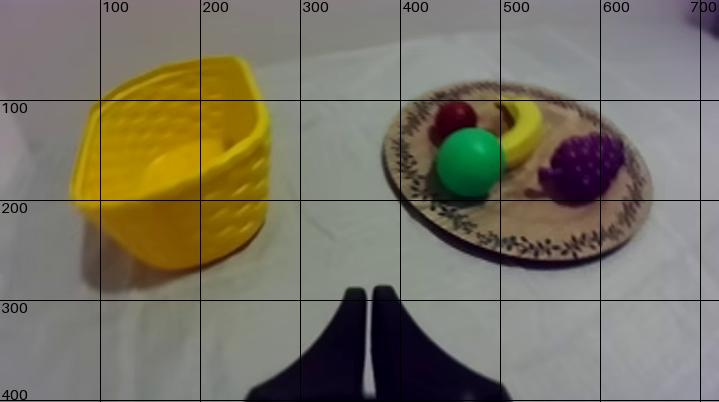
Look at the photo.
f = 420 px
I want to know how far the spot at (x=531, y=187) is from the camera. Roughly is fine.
roughly 16 inches
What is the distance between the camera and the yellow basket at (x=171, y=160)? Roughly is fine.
roughly 19 inches
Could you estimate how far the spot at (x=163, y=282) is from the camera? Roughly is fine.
roughly 14 inches
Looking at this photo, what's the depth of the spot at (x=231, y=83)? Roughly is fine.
roughly 18 inches
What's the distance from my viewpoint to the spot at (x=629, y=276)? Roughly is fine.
roughly 12 inches
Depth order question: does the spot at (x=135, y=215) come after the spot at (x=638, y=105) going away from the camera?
no
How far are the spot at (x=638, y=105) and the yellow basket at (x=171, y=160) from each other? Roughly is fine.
roughly 26 inches
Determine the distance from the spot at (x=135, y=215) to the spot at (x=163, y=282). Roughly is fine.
roughly 4 inches
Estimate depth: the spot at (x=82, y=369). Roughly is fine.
roughly 11 inches
